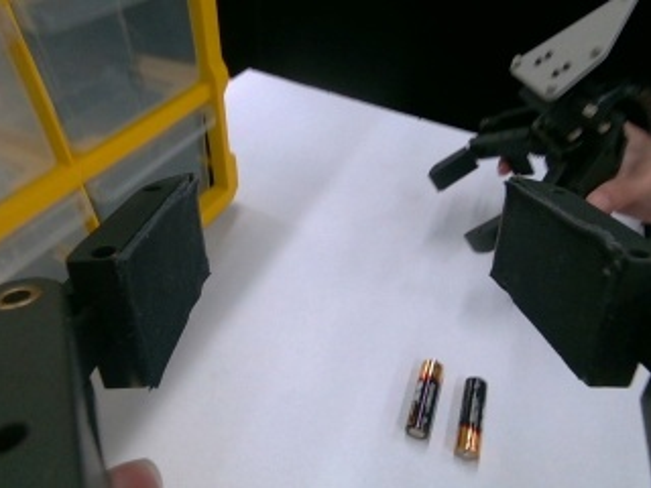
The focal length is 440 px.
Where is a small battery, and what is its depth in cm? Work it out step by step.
Pixel: (420, 421)
Opposite edges: (415, 438), (435, 361)
Size in pixels = sqrt((435 - 415)**2 + (438 - 361)**2) = 80 px
Physical size ~ 5.1 cm
Depth = focal length * physical size / size in pixels = 440 * 5.1 / 80 = 28.1 cm
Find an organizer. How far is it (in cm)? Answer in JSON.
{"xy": [60, 92], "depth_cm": 22.3}
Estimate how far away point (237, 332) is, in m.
0.312
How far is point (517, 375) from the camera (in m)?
0.302
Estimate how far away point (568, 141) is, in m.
0.311
